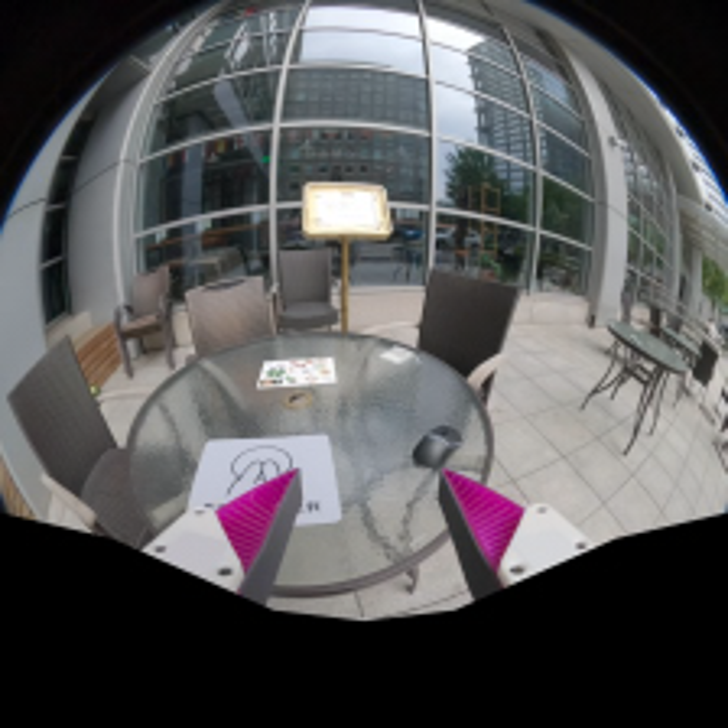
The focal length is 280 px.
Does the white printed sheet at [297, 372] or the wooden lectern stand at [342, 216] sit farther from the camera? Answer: wooden lectern stand
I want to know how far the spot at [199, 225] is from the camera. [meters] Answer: 2.604
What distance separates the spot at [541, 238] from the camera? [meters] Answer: 3.279
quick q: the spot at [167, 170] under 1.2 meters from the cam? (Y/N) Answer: N.
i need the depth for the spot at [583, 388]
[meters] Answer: 2.085
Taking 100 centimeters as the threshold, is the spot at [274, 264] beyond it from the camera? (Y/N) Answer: Y.
